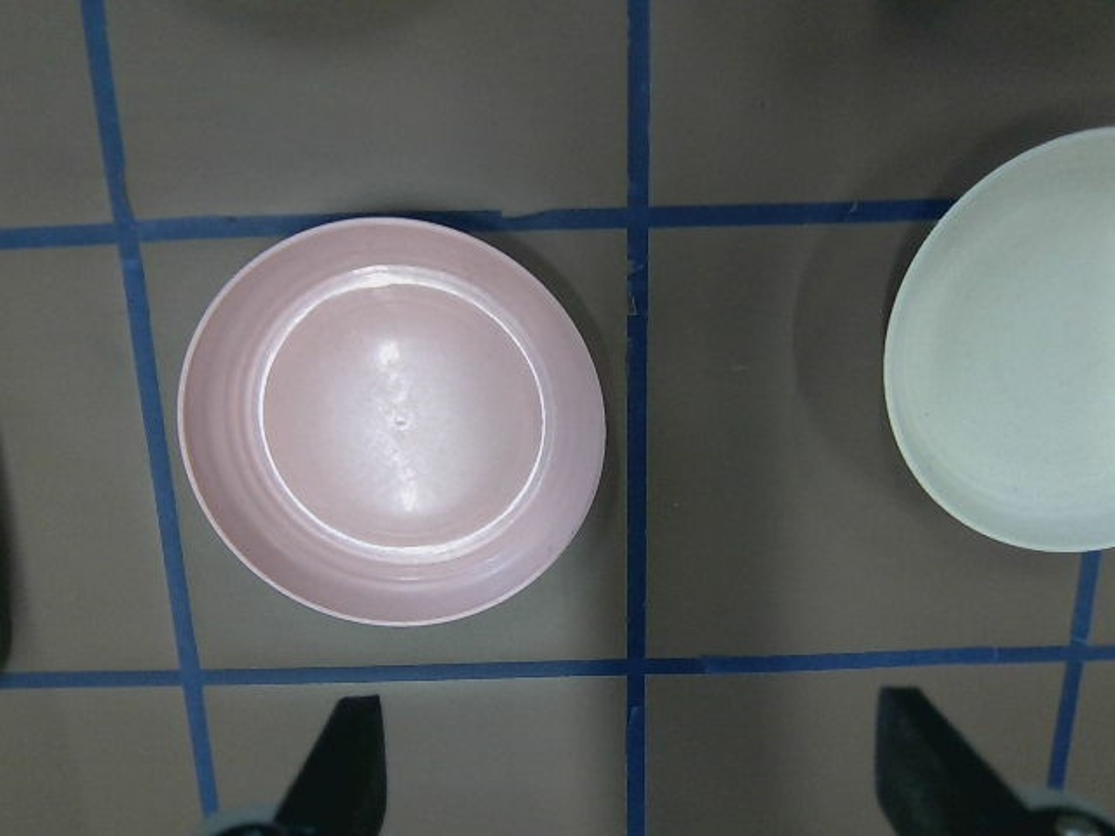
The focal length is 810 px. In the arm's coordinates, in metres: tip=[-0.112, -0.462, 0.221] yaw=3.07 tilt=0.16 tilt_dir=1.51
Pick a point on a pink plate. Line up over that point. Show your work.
Pink plate: pixel (392, 404)
Where the gripper would land: (586, 413)
Error right in the image ~ -0.095 m
Error up in the image ~ 0.004 m
Image right, in the arm's axes = (cos(yaw), sin(yaw)) = (cos(3.07), sin(3.07)) = (-0.997, 0.072)
Image up, in the arm's axes = (-sin(yaw), cos(yaw)) = (-0.072, -0.997)
Move = error right * image right + error up * image up = -0.095 * (-0.997, 0.072) + 0.004 * (-0.072, -0.997) = (0.094, -0.011) m
Goal = tip + move = (-0.112, -0.462) + (0.094, -0.011) = (-0.018, -0.473) m
Length of the move = sqrt(0.094**2 + (-0.011)**2) = 0.095 m
Lined up to begin with (within 0.02 m)? 0.095 >= 0.02, so no
